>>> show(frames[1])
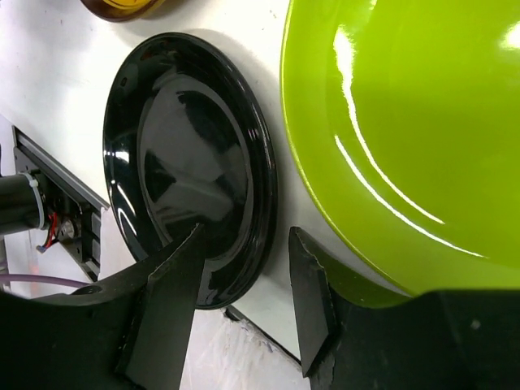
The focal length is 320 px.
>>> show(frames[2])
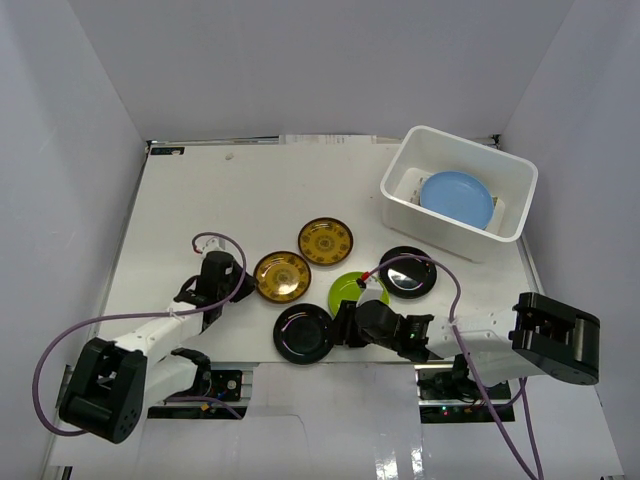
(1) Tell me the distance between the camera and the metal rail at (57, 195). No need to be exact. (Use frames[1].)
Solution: 335 mm
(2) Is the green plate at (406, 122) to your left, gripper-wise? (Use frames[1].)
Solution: no
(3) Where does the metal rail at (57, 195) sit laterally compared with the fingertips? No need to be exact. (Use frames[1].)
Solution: left: 210 mm
